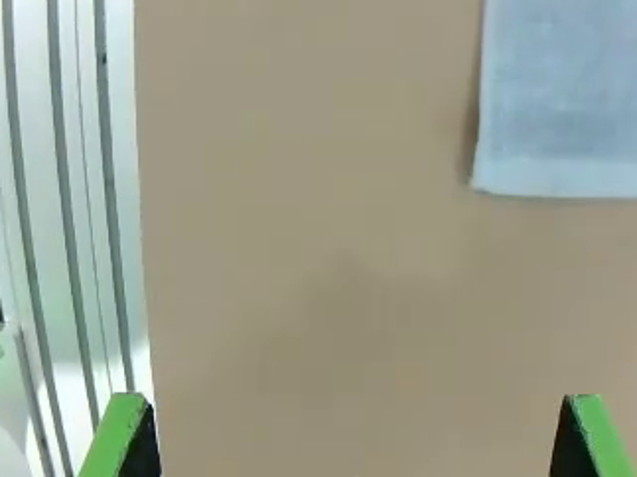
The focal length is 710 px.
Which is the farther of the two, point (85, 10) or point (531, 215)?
point (85, 10)

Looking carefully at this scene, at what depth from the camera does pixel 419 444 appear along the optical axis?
36.3 centimetres

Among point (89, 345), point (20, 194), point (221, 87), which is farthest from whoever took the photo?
point (89, 345)

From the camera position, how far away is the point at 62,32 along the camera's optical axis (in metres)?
0.41

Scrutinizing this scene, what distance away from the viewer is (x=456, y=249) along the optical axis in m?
0.33

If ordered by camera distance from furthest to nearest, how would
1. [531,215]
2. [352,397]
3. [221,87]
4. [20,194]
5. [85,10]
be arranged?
1. [20,194]
2. [85,10]
3. [352,397]
4. [531,215]
5. [221,87]

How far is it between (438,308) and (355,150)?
0.09 meters

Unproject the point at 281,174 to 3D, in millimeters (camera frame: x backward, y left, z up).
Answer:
(-309, 16, 28)

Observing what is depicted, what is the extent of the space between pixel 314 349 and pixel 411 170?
0.10 metres

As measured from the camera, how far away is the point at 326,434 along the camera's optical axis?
14.04 inches

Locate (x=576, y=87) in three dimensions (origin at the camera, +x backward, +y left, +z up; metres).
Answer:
(-0.305, -0.117, 0.068)

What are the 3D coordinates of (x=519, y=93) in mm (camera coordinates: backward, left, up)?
(-304, -89, 64)

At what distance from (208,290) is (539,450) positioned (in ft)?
0.66

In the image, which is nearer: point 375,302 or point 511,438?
point 375,302

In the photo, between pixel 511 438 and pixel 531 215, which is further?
pixel 511 438

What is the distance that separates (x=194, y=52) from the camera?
0.945 feet

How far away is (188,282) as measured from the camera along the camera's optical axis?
12.68 inches

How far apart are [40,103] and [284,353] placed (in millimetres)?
229

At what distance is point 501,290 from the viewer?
337 millimetres

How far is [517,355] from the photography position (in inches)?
13.77

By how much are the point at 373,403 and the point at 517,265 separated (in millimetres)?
99

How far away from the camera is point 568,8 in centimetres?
29.3

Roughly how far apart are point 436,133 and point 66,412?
1.161ft
